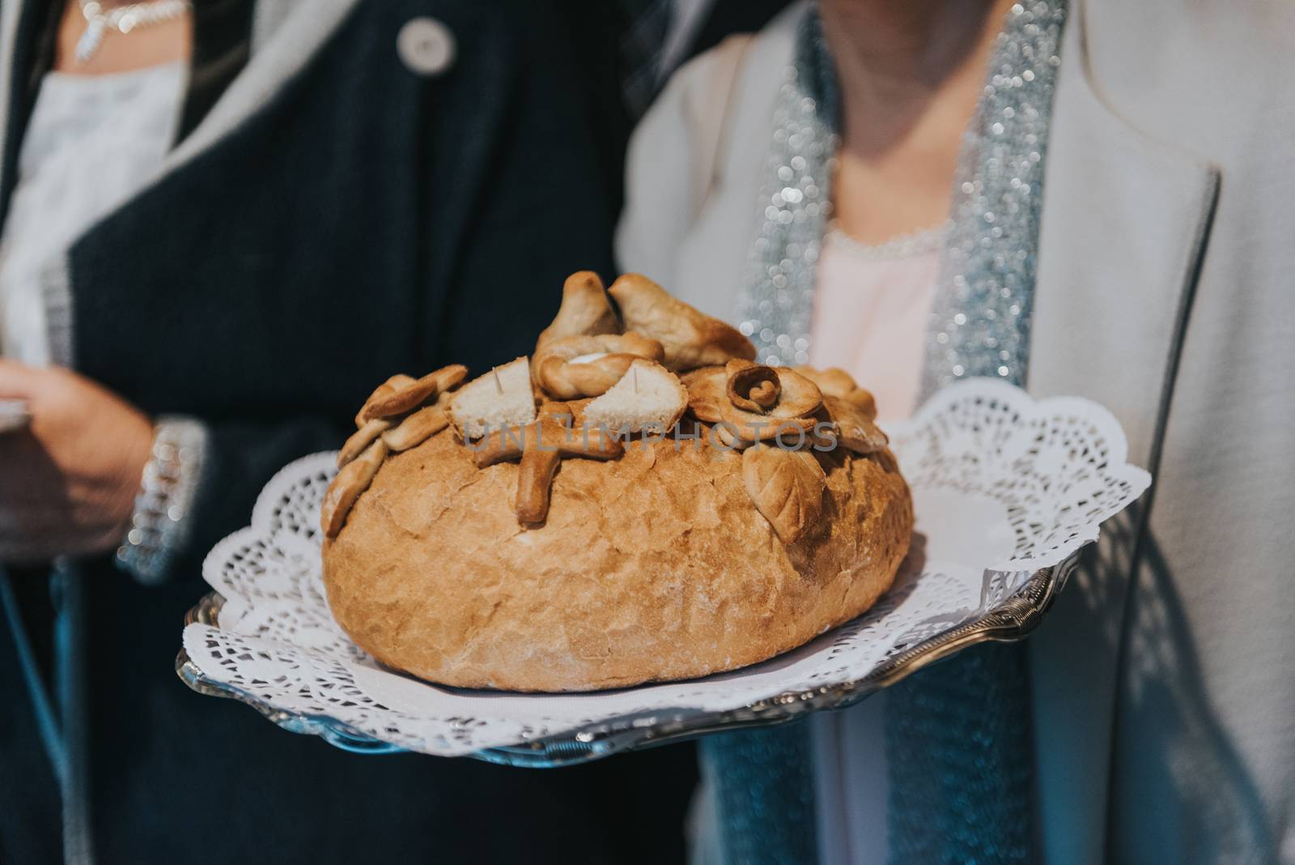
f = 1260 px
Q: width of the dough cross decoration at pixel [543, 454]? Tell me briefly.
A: The dough cross decoration at pixel [543, 454] measures 49 mm across.
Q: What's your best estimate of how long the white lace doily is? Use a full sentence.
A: In the real world, the longest dimension of the white lace doily is about 395 mm.
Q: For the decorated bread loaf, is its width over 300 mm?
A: no
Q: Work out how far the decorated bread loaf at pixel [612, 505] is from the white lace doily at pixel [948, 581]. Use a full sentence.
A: The white lace doily at pixel [948, 581] lies at a distance from the decorated bread loaf at pixel [612, 505] of about 153 mm.
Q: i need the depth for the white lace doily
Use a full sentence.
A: The camera sees the white lace doily at a depth of 526 mm.
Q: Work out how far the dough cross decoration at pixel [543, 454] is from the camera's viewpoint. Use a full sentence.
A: From where the picture was taken, the dough cross decoration at pixel [543, 454] is about 473 mm away.
